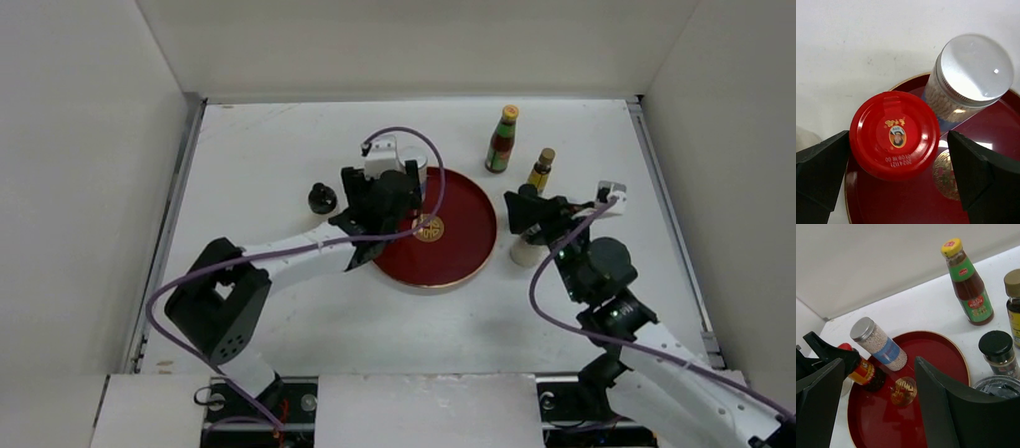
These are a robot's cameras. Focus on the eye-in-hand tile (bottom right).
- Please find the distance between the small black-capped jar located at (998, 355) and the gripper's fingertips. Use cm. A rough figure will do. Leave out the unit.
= 17
